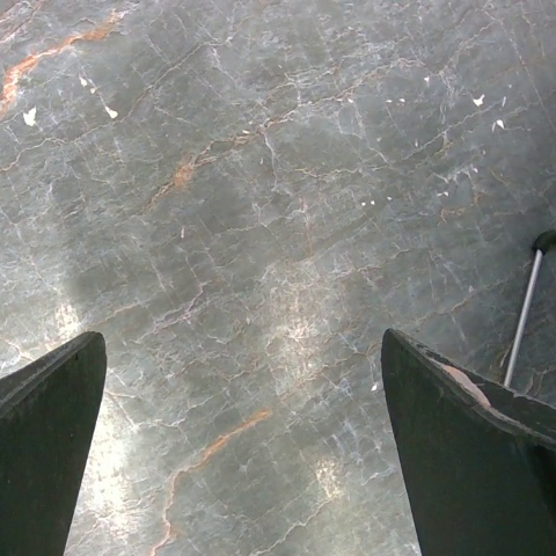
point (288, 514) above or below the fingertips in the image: below
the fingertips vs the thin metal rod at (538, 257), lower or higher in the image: lower
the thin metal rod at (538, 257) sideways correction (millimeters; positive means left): -231
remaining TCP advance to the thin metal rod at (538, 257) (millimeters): 179
